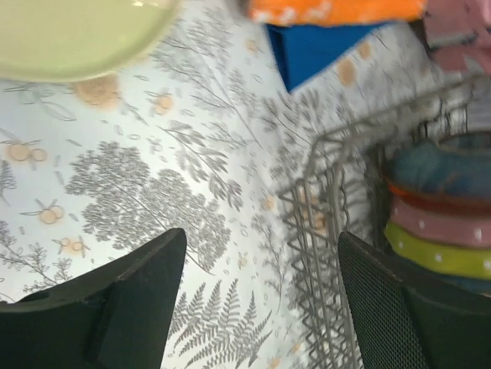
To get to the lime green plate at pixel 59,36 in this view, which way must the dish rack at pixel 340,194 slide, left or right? Left
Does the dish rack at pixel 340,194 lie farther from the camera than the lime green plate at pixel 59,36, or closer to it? Farther
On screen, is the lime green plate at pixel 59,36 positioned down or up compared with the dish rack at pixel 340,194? Up
